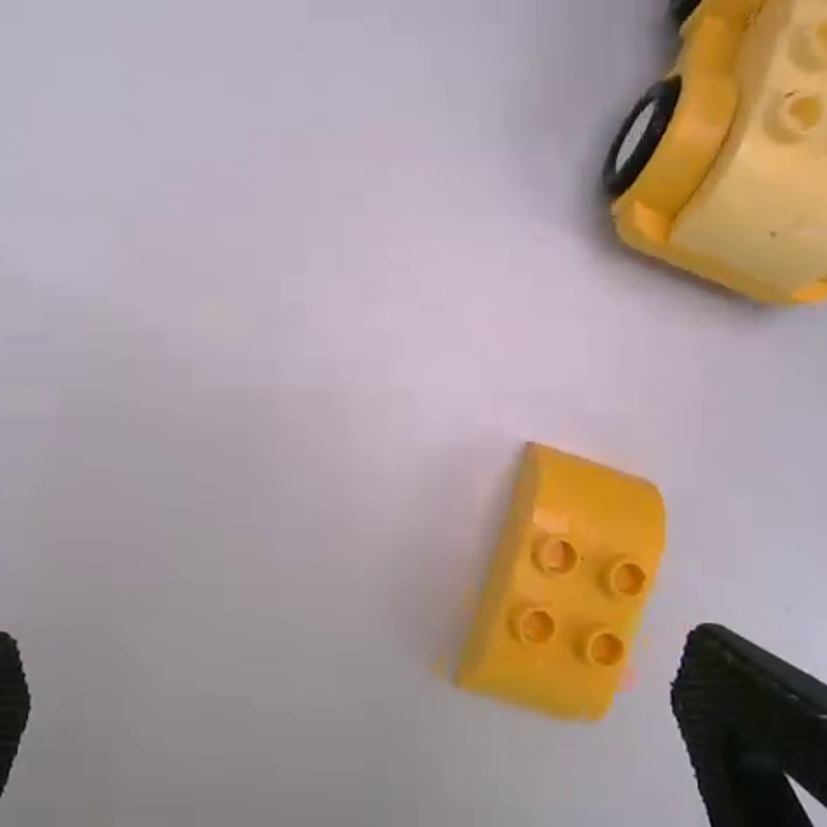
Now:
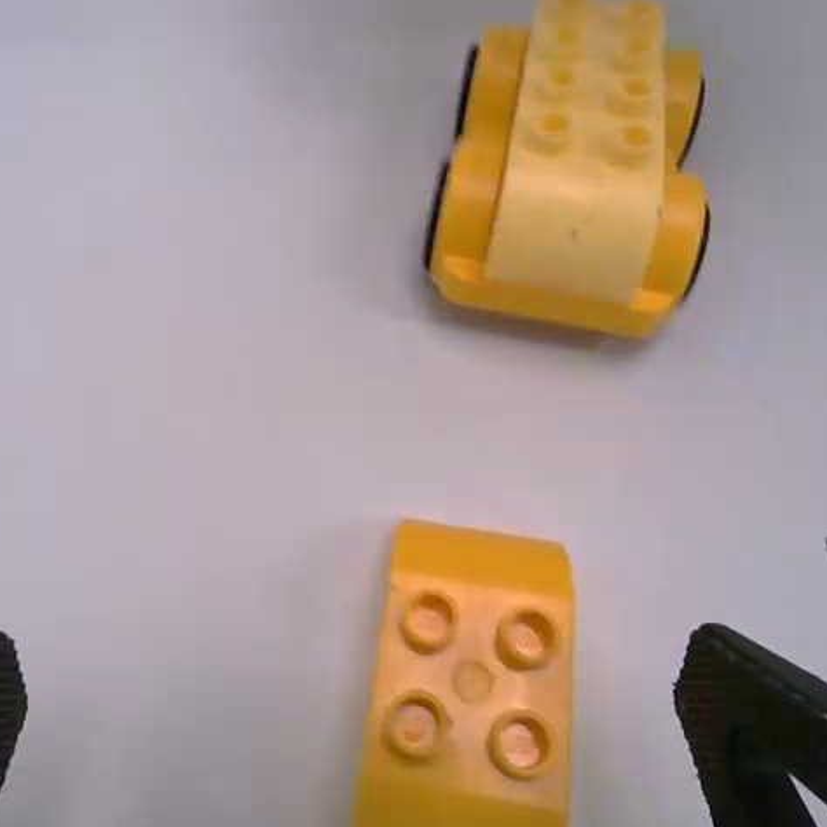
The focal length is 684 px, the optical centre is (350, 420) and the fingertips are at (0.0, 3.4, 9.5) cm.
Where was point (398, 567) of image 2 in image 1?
[537, 508]
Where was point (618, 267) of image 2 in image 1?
[798, 267]
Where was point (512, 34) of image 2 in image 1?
out of view
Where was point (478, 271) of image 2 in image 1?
[665, 229]
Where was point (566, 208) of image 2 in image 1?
[776, 207]
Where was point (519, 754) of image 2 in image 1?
[599, 655]
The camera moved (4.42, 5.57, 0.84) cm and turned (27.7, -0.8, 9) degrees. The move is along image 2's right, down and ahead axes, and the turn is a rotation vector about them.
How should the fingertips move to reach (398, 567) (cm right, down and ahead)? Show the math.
Same point in image 1: (537, 508)
Lens distortion: small
Without the rotation = (537, 508) rotated by (-27.7, 0.8, -9) degrees = (629, 857)
Parallax in y = 857 − 567 = 290 px
Pixels from centre = 857 − 420 = 437 px
Depth = (focal length × move down − pixels from centre × move ahead) ÷ parallax = (684 × 5.57 − 437 × 0.84) ÷ 290 = (3809.88 − 367.08) ÷ 290 = 3442.8 ÷ 290 = 11.9 cm
Right of the camera = (x − centre x) × depth ÷ focal length = (398 − 350) × 11.9 ÷ 684 = 0.8 cm
Down from the camera = (y − centre y) × depth ÷ focal length = (567 − 420) × 11.9 ÷ 684 = 2.6 cm
Offset = (right, down, depth) − fingertips = (0.8, 2.6, 11.9) − (0.0, 3.4, 9.5) = (0.8, -0.8, 2.4) cm
Between the fingers? no
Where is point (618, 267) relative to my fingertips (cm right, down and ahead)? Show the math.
Same point in image 1: (798, 267)
Lens distortion: small
Without the rotation = (798, 267) rotated by (-27.7, 0.8, -9) degrees = (802, 533)
Parallax in y = 533 − 267 = 266 px
Pixels from centre = 533 − 420 = 113 px
Depth = (focal length × move down − pixels from centre × move ahead) ÷ parallax = (684 × 5.57 − 113 × 0.84) ÷ 266 = (3809.88 − 94.92) ÷ 266 = 3714.96 ÷ 266 = 14.0 cm
Right of the camera = (x − centre x) × depth ÷ focal length = (618 − 350) × 14.0 ÷ 684 = 5.5 cm
Down from the camera = (y − centre y) × depth ÷ focal length = (267 − 420) × 14.0 ÷ 684 = -3.1 cm
Offset = (right, down, depth) − fingertips = (5.5, -3.1, 14.0) − (0.0, 3.4, 9.5) = (5.5, -6.5, 4.5) cm
Between the fingers? no
